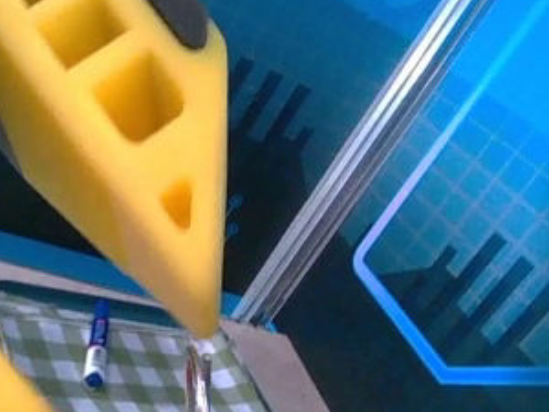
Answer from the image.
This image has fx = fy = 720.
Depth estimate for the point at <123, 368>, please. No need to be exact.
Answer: 703 millimetres.
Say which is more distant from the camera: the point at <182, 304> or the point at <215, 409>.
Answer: The point at <215, 409>.
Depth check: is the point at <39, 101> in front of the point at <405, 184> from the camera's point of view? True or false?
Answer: True.
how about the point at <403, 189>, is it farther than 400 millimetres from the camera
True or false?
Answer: True.
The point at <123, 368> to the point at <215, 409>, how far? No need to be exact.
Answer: 105 millimetres.
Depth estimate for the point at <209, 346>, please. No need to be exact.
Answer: 815 millimetres.
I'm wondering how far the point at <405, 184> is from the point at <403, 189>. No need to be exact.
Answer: 7 millimetres.
